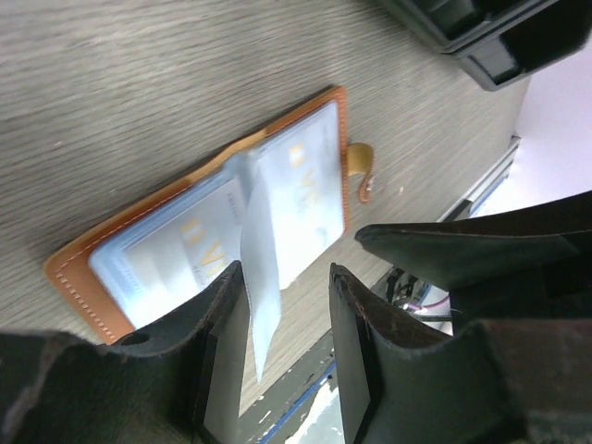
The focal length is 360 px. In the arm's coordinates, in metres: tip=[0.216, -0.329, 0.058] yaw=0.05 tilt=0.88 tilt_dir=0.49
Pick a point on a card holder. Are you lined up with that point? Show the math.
Card holder: pixel (68, 270)
Where the gripper would land, going straight down: (233, 236)
Offset right in the image ≈ -0.065 m
Offset up in the image ≈ 0.015 m, ignoring height (the point only appears below the landing spot because of the viewpoint)
Image right, in the arm's axes = (cos(yaw), sin(yaw)) = (cos(0.05), sin(0.05)) = (0.999, 0.050)
Image up, in the arm's axes = (-sin(yaw), cos(yaw)) = (-0.050, 0.999)
Move = offset right × image right + offset up × image up = -0.065 × (0.999, 0.050) + 0.015 × (-0.050, 0.999) = (-0.066, 0.012) m
New position = tip + move = (0.216, -0.329) + (-0.066, 0.012) = (0.150, -0.317) m
Distance to move = √((-0.066)² + 0.012²) = 0.067 m
Lined up (within 0.02 m)? 0.067 ≥ 0.02, so no
